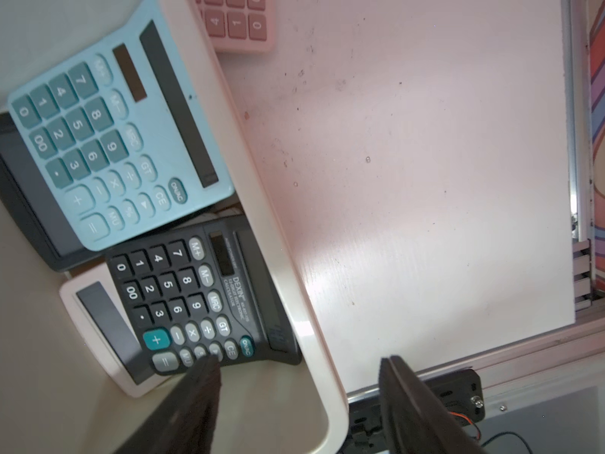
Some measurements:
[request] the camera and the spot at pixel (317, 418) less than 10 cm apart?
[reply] no
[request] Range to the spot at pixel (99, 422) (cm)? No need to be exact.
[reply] ~21 cm
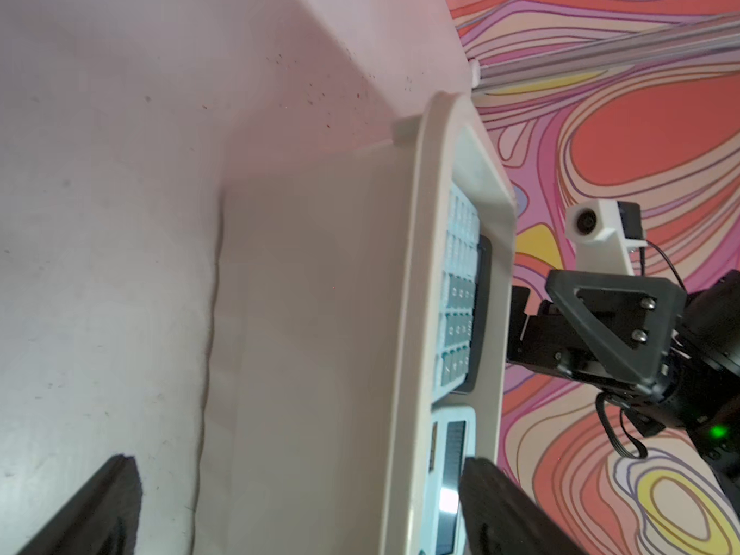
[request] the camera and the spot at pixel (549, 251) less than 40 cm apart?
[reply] no
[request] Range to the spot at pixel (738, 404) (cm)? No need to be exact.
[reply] ~31 cm
